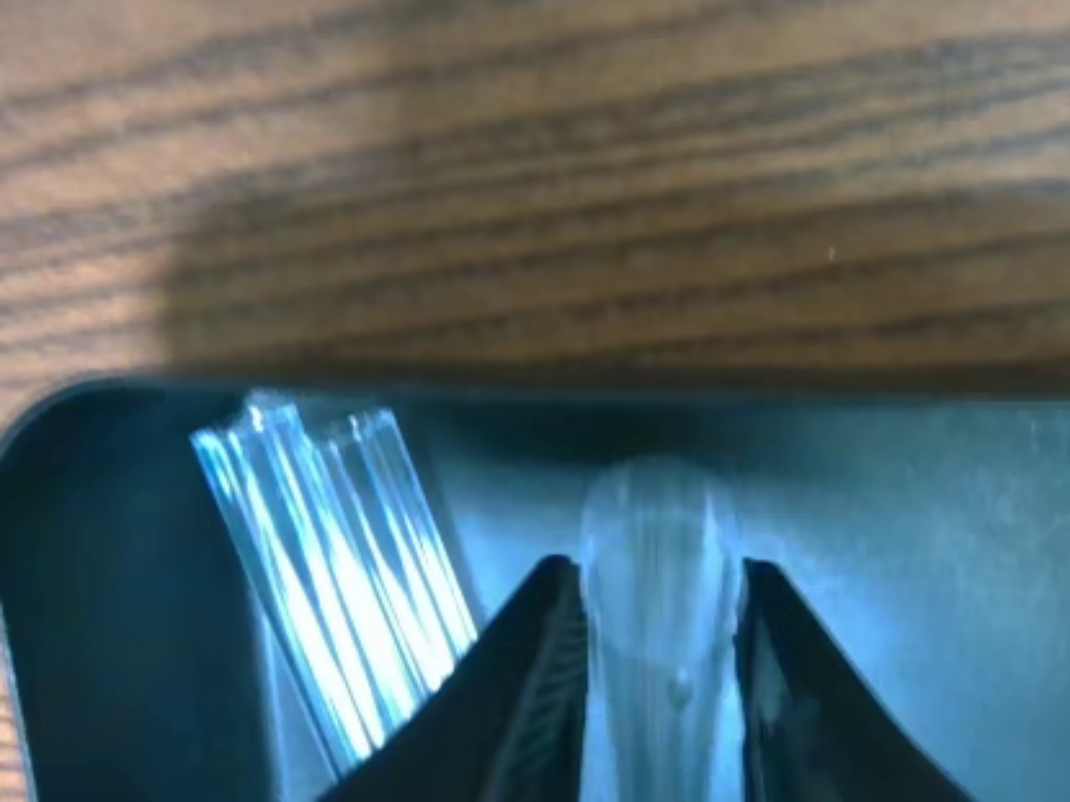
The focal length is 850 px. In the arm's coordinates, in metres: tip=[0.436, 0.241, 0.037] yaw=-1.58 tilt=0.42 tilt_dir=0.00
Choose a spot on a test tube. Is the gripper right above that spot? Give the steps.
Test tube: pixel (661, 529)
Where the gripper would land: (686, 465)
Offset right in the image ≈ -0.005 m
Offset up in the image ≈ -0.011 m
Image right, in the arm's axes = (cos(yaw), sin(yaw)) = (cos(-1.58), sin(-1.58)) = (-0.009, -1.000)
Image up, in the arm's axes = (-sin(yaw), cos(yaw)) = (1.000, -0.009)
Move = offset right × image right + offset up × image up = -0.005 × (-0.009, -1.000) + (-0.011) × (1.000, -0.009) = (-0.011, 0.005) m
Target = tip + move = (0.436, 0.241) + (-0.011, 0.005) = (0.425, 0.246) m
Distance to move = √((-0.011)² + 0.005²) = 0.012 m
Lined up (within 0.02 m)? 0.012 < 0.02, so yes
